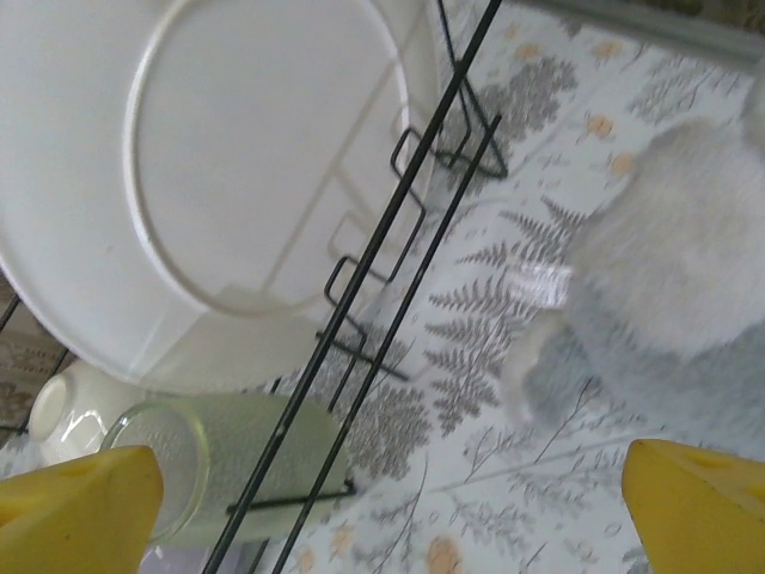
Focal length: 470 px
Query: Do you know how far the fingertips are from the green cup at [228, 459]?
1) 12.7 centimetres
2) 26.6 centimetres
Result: 1
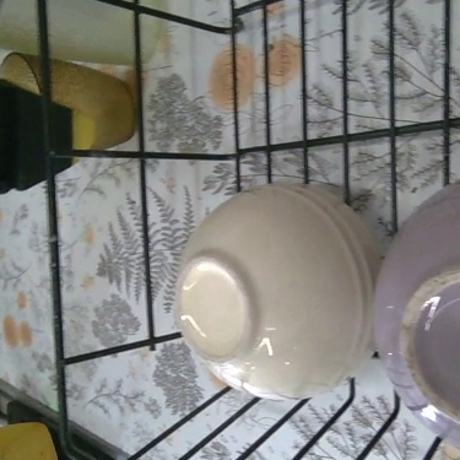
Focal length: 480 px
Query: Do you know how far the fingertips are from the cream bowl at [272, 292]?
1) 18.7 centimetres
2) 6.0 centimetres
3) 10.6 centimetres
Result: 3
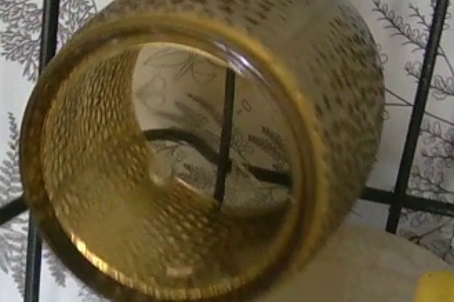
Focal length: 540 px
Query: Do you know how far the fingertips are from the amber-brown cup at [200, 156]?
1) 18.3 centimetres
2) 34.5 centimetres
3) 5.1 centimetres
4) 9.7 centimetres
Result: 4
